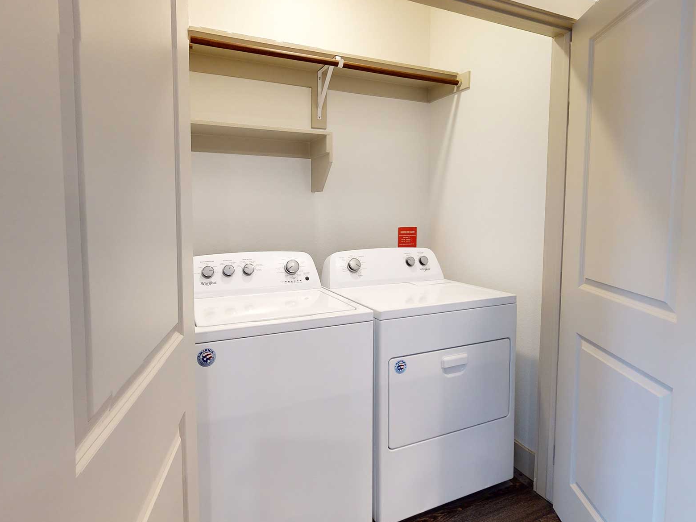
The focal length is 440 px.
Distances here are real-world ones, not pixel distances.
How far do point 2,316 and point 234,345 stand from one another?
114cm

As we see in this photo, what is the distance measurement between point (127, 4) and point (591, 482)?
168 centimetres

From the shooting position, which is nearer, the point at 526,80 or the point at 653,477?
the point at 653,477

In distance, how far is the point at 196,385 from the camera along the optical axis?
1.34 meters

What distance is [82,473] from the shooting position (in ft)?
1.18

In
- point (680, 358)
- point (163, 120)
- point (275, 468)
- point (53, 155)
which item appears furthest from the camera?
point (275, 468)

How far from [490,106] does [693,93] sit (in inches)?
48.1

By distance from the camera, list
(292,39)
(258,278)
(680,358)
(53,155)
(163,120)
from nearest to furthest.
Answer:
(53,155) < (163,120) < (680,358) < (258,278) < (292,39)

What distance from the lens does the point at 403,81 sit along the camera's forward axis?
2417mm

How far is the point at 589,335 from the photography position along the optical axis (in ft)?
4.54

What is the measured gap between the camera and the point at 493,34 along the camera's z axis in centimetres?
206

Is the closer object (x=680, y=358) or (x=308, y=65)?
(x=680, y=358)

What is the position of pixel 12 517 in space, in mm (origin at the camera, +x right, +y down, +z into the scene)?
(-189, 145, 257)

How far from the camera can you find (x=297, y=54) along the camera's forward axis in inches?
78.1

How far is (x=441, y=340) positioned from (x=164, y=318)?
3.97 ft

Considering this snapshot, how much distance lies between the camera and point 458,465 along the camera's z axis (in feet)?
5.65

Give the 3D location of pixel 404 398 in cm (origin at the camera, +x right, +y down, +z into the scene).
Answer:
(21, 50, 160)

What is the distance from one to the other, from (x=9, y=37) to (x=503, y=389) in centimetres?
187

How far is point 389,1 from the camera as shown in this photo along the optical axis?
241cm

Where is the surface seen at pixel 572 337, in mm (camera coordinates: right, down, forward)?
(784, 266, 1491)

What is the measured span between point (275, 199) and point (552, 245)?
1.34 m

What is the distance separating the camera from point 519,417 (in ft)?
6.66
